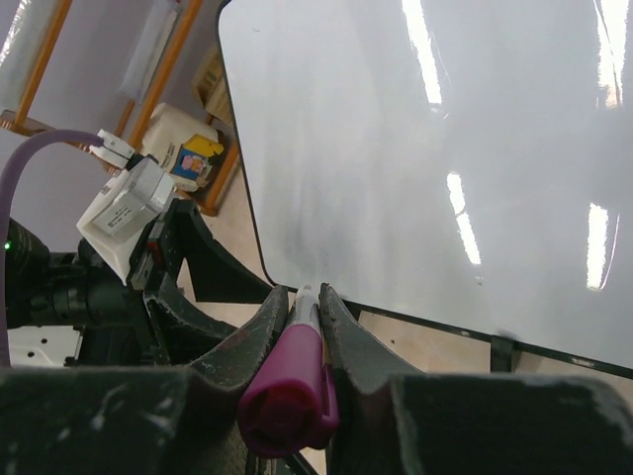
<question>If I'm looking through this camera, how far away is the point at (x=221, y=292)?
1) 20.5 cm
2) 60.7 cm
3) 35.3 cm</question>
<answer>3</answer>
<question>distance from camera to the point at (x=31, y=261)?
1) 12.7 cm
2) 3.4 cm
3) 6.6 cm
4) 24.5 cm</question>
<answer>4</answer>
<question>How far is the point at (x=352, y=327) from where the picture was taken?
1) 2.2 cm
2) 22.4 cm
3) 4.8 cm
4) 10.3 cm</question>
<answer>4</answer>
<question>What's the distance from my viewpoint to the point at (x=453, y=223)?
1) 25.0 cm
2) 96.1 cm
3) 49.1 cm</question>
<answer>1</answer>
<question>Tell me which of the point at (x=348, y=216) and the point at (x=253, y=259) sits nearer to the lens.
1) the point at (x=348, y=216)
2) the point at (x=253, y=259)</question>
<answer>1</answer>
